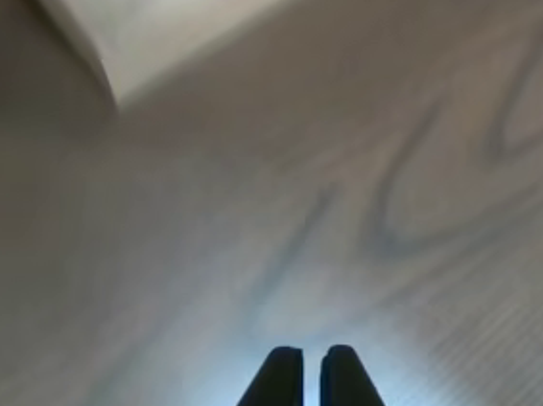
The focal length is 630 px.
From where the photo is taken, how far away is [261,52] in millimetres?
361

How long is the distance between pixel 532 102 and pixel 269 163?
0.583 ft

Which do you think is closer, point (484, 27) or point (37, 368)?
point (37, 368)

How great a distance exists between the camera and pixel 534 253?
14.96 inches

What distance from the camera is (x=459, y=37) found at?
384mm

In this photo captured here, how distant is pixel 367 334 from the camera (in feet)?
1.176

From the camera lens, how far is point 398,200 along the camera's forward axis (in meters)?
0.368

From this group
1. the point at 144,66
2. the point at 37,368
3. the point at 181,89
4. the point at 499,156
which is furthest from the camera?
the point at 499,156

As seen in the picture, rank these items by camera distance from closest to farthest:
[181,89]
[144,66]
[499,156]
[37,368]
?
1. [144,66]
2. [37,368]
3. [181,89]
4. [499,156]

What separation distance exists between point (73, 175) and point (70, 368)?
0.327 ft

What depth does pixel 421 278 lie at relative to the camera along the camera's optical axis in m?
0.366

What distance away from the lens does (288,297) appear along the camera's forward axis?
353 mm

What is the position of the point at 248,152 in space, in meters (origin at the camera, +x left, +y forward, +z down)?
(0.012, 0.355, -0.029)

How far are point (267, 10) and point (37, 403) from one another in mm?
246

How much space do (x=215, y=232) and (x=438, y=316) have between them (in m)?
0.140

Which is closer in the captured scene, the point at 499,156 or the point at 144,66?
the point at 144,66

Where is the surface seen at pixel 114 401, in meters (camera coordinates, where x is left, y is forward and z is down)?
(0.080, 0.333, 0.101)

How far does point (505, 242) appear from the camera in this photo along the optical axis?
0.378 metres

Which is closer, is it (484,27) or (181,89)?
(181,89)

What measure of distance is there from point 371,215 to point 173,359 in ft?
0.445

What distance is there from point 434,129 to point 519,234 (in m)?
0.084

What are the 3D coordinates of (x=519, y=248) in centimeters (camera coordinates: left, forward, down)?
(-15.3, 37.9, 2.8)

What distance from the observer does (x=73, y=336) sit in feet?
1.089
